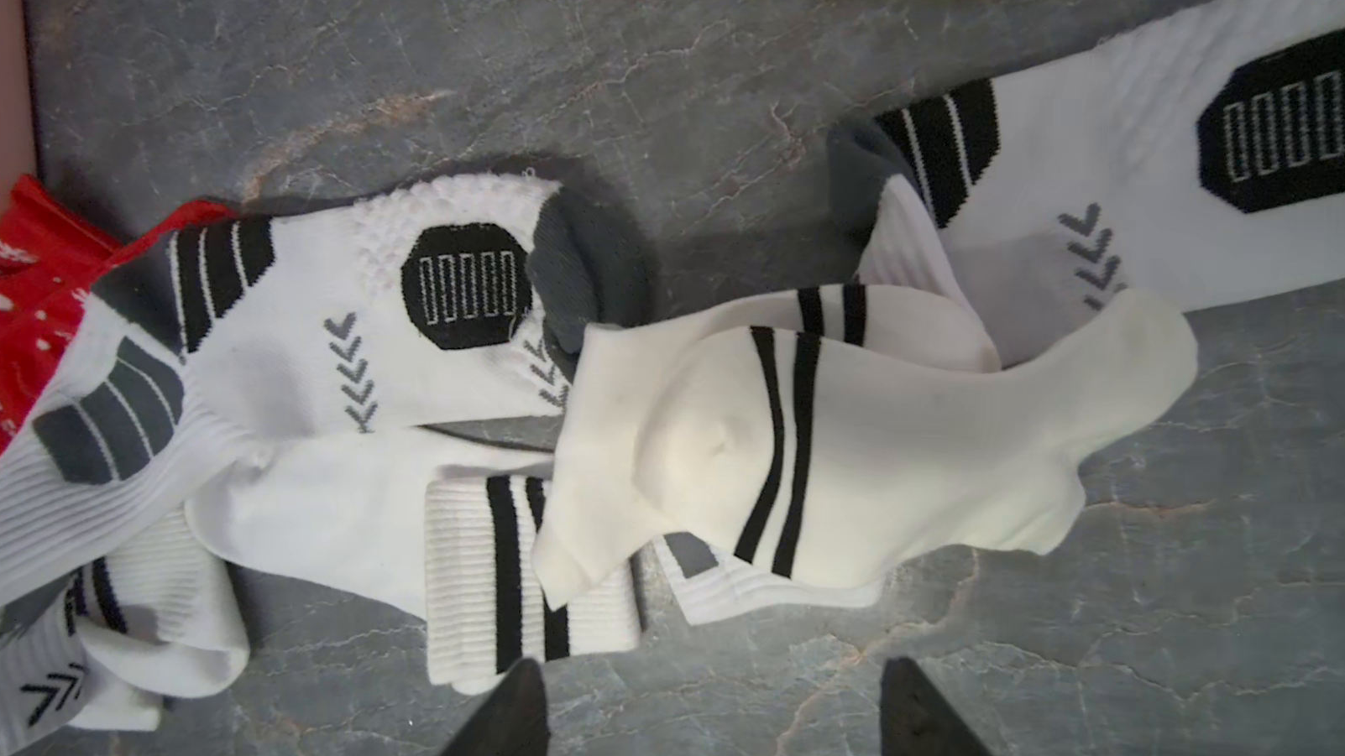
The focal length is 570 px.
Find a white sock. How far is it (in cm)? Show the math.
Pixel: (899, 459)
Edges: (627, 473), (1147, 423)
Apparent span = √((1147 - 627)² + (473 - 423)²) = 522 px
Real span ≈ 15.5 cm
Distance from the camera = focal length × real span / apparent span = 570 × 15.5 / 522 = 16.9 cm
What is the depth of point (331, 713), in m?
0.26
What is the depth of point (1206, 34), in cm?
17.7
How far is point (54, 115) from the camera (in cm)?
24.6
